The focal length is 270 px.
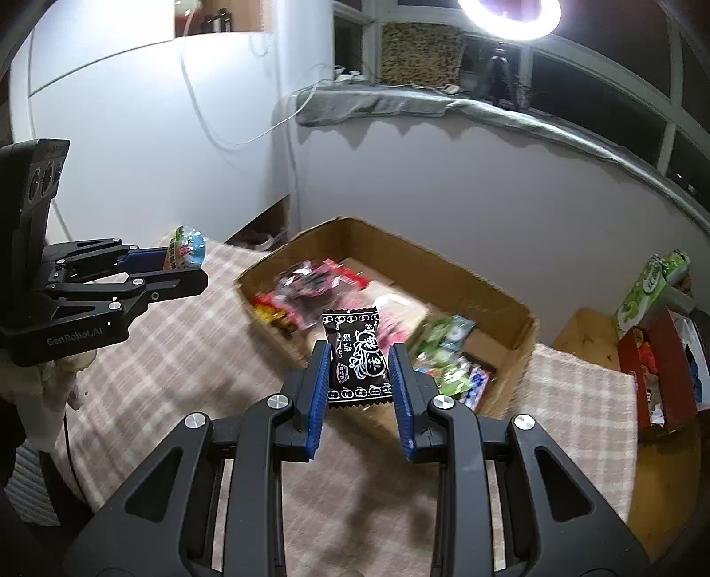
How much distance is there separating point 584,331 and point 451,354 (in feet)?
2.10

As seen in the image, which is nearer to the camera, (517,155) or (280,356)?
(280,356)

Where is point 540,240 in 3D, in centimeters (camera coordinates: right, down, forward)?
(45.9, -9.9, 56.6)

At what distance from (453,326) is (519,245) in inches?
18.93

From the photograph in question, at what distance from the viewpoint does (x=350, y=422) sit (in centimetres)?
21.2

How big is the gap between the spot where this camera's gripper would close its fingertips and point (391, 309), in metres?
0.13

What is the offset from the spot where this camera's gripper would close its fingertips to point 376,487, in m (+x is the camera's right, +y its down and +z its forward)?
(0.015, 0.126, 0.040)

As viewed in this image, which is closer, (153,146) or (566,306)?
(153,146)

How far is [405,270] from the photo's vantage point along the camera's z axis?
31.1cm

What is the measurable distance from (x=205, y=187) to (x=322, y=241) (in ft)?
1.30

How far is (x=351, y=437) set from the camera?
202 millimetres

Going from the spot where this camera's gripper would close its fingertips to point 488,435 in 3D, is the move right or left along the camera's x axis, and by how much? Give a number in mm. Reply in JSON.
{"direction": "right", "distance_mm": 38}

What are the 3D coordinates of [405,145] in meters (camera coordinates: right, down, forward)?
(0.116, -0.320, 0.586)

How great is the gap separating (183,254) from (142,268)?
4.1cm

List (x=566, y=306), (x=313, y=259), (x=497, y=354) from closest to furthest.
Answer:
(x=497, y=354)
(x=313, y=259)
(x=566, y=306)

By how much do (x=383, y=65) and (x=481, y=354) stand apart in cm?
126.9

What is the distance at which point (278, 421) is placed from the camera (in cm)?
7.0

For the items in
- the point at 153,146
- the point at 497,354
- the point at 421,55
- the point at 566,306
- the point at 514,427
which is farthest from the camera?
the point at 421,55

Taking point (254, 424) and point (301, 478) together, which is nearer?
point (254, 424)

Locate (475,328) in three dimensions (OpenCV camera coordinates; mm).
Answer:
(129, 51, 272)

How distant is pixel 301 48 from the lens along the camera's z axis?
0.58m

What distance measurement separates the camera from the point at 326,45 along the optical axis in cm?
66.9

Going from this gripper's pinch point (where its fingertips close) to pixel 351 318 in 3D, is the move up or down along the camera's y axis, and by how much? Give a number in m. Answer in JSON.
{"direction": "up", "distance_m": 0.018}

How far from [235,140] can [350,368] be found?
646 mm

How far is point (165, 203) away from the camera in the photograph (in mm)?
442

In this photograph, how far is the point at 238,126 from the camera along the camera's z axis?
21.30 inches

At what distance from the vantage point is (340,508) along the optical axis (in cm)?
15.5
